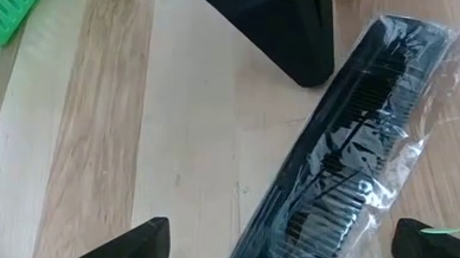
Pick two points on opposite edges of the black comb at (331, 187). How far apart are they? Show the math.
True size ≈ 3.1 cm
Edge pixels: (284, 162), (364, 206)
Apparent size = √((364 − 284)² + (206 − 162)²) = 91 px
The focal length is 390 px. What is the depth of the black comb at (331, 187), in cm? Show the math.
Depth = focal length × true size ÷ apparent size = 390 × 3.1 ÷ 91 = 13.3 cm
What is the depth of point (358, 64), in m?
0.140
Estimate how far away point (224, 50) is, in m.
0.166
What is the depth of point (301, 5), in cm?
11.8
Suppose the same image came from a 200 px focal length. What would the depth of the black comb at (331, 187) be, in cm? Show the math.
Depth = focal length × true size ÷ apparent size = 200 × 3.1 ÷ 91 = 6.8 cm
